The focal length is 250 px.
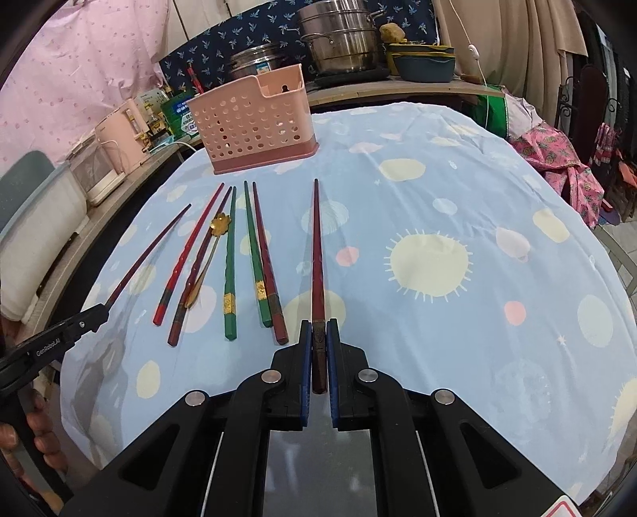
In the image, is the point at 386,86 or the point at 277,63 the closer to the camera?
the point at 386,86

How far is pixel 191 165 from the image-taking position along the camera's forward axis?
46.8cm

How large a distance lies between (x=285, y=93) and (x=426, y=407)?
1.164 feet

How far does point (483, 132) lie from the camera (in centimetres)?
31.1

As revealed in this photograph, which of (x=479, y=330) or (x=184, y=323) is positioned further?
(x=184, y=323)

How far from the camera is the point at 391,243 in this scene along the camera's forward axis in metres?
0.19

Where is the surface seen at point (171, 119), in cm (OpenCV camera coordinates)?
(-51.9, -51.8, 62.8)

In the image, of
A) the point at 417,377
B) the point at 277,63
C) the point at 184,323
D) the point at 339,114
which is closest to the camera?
the point at 417,377

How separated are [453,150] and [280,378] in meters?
0.33

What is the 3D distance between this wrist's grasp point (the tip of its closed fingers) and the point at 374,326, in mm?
37

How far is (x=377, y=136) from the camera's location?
0.34 m

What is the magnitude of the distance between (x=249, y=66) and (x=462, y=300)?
104.8 cm

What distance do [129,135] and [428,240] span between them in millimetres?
919

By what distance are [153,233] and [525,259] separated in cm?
44.3

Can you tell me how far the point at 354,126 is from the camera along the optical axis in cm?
39.5

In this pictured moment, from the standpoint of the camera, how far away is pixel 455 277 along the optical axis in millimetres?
154

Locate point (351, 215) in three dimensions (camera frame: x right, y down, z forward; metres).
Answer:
(0.029, -0.047, 0.221)

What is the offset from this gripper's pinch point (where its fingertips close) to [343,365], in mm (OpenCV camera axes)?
(7, -3, -51)

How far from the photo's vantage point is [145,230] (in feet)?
1.06

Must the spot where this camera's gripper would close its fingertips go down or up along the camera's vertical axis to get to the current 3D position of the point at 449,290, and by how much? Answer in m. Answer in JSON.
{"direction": "up", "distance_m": 0.021}

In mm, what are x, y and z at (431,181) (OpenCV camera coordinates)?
(116, -89, 228)

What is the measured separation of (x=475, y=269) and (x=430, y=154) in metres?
0.18

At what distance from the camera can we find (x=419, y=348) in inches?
5.14

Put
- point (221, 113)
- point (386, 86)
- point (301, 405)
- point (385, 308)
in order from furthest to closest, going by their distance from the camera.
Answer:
point (386, 86), point (221, 113), point (385, 308), point (301, 405)

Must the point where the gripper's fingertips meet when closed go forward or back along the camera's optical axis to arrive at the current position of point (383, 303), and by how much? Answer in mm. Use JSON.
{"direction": "forward", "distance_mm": 27}

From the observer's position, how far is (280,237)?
0.736 ft
